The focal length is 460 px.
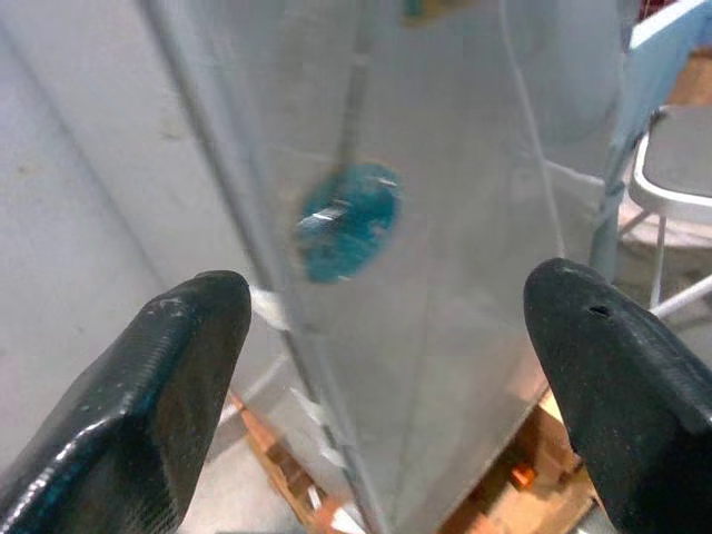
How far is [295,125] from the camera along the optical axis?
0.688 ft

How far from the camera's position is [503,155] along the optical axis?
350 mm

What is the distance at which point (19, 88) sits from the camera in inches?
20.54

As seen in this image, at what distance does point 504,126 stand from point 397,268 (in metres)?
0.137

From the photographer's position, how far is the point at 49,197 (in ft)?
1.916

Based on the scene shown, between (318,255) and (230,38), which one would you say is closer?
(230,38)

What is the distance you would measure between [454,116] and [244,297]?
0.762 ft

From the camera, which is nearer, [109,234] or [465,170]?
[465,170]

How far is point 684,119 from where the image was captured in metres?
0.869

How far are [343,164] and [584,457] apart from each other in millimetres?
188

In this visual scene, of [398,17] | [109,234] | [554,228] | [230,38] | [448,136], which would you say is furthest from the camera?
[109,234]

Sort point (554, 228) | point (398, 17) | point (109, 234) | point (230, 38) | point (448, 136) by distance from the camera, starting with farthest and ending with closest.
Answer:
point (109, 234) → point (554, 228) → point (448, 136) → point (398, 17) → point (230, 38)

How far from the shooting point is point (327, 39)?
0.665 ft

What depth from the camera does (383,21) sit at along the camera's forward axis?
219 mm

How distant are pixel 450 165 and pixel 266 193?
14.1cm

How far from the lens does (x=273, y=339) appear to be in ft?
0.984

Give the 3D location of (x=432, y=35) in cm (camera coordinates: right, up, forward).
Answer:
(4.0, 12.7, 24.5)

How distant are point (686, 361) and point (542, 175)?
392 millimetres

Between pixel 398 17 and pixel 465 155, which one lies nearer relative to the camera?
pixel 398 17

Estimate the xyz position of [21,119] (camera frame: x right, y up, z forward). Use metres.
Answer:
(-0.403, 0.175, 0.534)

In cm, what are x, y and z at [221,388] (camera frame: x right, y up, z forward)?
(-2.6, -2.3, 8.5)

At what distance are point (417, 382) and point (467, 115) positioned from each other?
226 millimetres

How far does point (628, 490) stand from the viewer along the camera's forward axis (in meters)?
0.067
